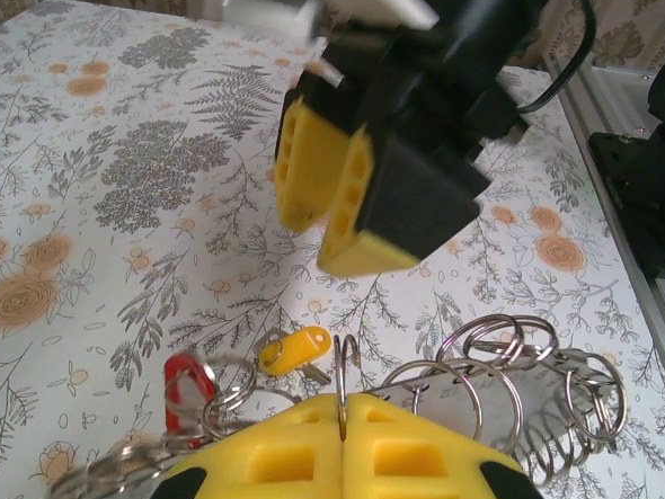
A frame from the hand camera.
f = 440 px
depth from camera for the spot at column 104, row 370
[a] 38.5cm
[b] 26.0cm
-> b
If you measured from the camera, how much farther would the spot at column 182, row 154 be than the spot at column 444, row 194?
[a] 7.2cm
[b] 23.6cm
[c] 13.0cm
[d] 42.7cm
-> b
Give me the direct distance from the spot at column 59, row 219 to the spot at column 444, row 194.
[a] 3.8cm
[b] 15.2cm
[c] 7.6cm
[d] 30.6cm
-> d
